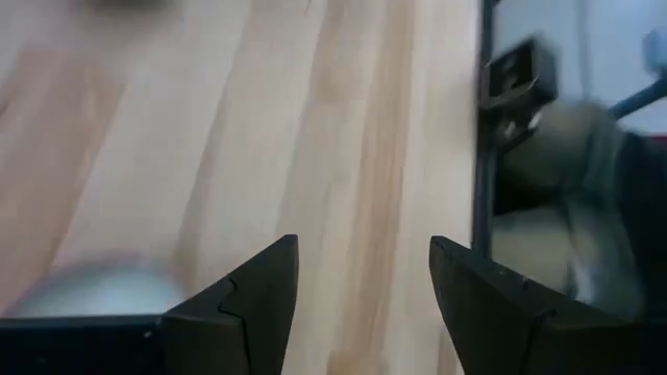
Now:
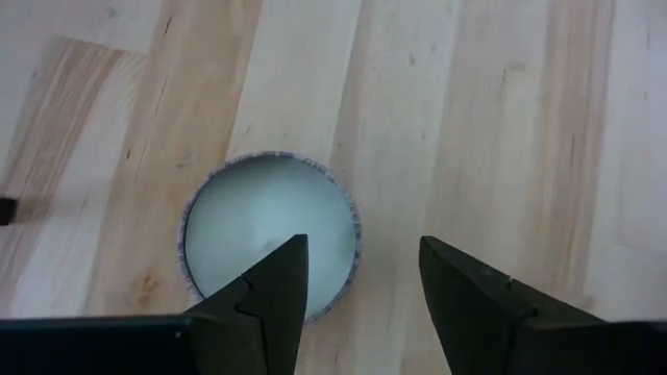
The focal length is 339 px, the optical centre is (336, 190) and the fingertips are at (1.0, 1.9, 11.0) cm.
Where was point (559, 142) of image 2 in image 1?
[367, 239]
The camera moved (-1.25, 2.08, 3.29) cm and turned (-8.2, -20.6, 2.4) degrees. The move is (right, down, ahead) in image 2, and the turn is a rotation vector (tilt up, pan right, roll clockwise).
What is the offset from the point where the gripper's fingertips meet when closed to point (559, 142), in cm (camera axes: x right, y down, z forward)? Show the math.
In image 1: (367, 239)
Lens distortion: small
Corrected for the turn = (367, 239) rotated by (8.2, 20.6, -2.4) degrees = (500, 188)
Parallax in x = 500 - 559 = -59 px
Pixels from centre = 500 - 336 = 164 px
Depth = (focal length × move right - pixels from centre × move ahead) / parallax = (339 × (-1.25) - 164 × 3.29) / (-59) = (-423.75 - 539.56) / (-59) = -963.31 / (-59) = 16.3 cm
Right of the camera = (x - centre x) × depth / focal length = (559 - 336) × 16.3 / 339 = 10.7 cm
Down from the camera = (y - centre y) × depth / focal length = (142 - 190) × 16.3 / 339 = -2.3 cm
Offset = (right, down, depth) - fingertips = (10.7, -2.3, 16.3) - (1.0, 1.9, 11.0) = (9.7, -4.2, 5.3) cm
Would closing now pinch that exact spot? no
